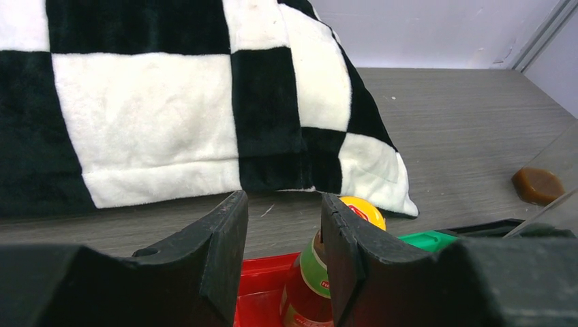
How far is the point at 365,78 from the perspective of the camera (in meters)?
0.605

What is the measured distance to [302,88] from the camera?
29.5 centimetres

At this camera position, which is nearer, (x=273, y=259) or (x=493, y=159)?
(x=273, y=259)

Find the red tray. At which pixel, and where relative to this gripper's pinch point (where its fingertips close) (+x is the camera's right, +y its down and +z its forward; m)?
(259,274), offset (-0.025, 0.086, 0.129)

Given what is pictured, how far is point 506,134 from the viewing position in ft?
1.772

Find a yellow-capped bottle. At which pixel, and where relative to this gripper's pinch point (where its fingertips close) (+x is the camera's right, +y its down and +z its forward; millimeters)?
(303, 286), offset (13, 64, 49)

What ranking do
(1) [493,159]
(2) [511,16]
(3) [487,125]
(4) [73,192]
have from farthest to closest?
1. (2) [511,16]
2. (3) [487,125]
3. (1) [493,159]
4. (4) [73,192]

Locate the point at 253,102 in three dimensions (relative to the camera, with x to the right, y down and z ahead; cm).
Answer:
(-3.3, -6.0, 28.0)

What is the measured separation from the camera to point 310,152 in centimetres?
31.0

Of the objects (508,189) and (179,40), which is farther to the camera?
(508,189)

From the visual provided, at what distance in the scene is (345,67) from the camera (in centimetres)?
33.4

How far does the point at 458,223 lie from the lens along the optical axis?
1.299 feet

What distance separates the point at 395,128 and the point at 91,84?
0.439 m

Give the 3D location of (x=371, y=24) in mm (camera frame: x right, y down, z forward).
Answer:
(166, -283, 589)

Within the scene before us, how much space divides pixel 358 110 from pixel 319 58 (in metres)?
0.069

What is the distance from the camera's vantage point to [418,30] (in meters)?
0.618

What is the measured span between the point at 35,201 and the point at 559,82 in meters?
0.962

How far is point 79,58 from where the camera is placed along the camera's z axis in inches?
9.50

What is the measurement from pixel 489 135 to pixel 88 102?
1.985ft
